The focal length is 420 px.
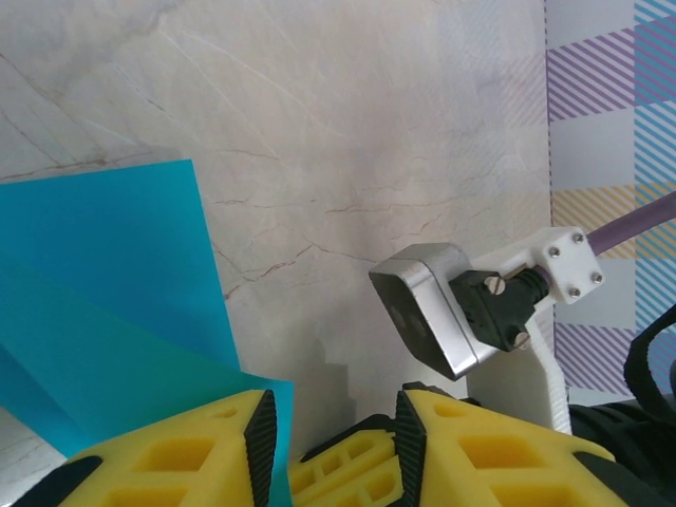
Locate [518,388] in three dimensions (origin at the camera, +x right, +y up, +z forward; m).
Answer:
(0.063, -0.045, 0.139)

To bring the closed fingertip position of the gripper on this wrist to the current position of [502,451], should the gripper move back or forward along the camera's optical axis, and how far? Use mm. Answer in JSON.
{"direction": "back", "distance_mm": 24}

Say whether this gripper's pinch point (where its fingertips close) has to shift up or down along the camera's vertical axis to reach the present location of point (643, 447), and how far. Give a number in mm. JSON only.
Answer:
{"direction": "down", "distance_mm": 34}

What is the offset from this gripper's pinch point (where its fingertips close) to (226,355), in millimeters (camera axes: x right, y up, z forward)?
(-35, 2, 42)

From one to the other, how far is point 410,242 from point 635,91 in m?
0.429

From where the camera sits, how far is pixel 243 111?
0.140 meters

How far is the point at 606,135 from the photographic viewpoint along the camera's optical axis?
1.618ft

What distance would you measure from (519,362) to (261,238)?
0.096 m

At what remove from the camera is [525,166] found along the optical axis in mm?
394

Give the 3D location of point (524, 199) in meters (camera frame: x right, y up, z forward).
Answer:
(0.183, 0.053, 0.392)

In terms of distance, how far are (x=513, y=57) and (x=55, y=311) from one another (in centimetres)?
40.0

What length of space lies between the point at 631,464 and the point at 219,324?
0.145m

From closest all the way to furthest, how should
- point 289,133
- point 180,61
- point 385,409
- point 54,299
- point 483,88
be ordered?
point 54,299 < point 180,61 < point 289,133 < point 385,409 < point 483,88

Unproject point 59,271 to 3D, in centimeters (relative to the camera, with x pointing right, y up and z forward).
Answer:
(-6.5, -0.4, 9.8)

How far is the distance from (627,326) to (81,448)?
1.947 ft

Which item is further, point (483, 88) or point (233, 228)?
point (483, 88)

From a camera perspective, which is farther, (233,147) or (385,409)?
(385,409)

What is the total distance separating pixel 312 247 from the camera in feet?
0.549

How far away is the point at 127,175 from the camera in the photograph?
11.0 centimetres

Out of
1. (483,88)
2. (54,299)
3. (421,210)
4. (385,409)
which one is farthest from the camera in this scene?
(483,88)

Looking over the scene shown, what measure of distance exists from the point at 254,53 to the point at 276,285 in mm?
82

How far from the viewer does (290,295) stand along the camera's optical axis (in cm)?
15.8

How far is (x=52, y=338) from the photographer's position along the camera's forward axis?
0.093 metres

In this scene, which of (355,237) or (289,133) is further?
(355,237)

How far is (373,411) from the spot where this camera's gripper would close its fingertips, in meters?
0.118

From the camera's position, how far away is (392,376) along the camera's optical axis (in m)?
0.214

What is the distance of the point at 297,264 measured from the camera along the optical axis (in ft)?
0.528
